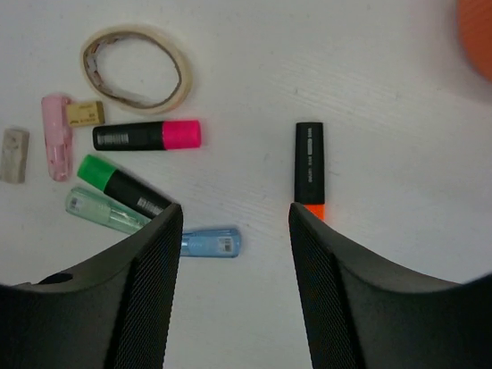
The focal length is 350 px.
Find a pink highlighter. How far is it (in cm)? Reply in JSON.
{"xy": [56, 128], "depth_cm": 34.0}
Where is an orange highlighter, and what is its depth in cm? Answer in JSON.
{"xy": [310, 163], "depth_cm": 30.9}
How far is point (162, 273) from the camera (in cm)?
11.3
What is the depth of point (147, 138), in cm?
32.4
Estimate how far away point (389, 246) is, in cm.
32.2
